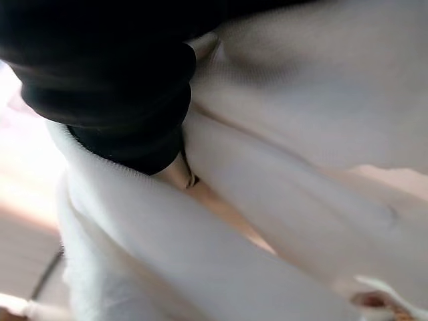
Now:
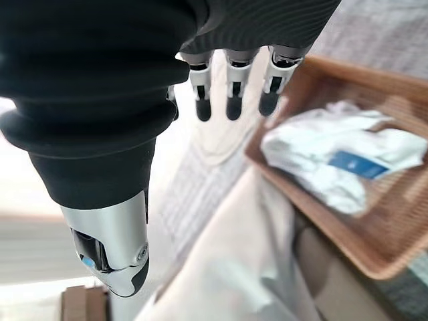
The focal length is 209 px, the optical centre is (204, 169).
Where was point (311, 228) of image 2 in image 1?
out of view
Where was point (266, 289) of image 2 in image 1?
out of view
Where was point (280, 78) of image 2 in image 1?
moved
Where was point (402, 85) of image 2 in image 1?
out of view
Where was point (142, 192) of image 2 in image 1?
on the gripper
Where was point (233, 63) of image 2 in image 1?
moved
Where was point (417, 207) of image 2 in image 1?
out of view
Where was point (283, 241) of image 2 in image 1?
out of view
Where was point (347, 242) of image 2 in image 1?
out of view
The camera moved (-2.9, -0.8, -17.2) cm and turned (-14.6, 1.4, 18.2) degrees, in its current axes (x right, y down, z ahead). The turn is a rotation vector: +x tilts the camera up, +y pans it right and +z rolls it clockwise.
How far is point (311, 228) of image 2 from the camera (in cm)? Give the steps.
Same point in image 1: out of view, so can't triangulate
Depth by eye ≈ 42.2 cm
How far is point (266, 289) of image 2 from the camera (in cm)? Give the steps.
Same point in image 1: out of view, so can't triangulate
Depth by eye ≈ 34.7 cm
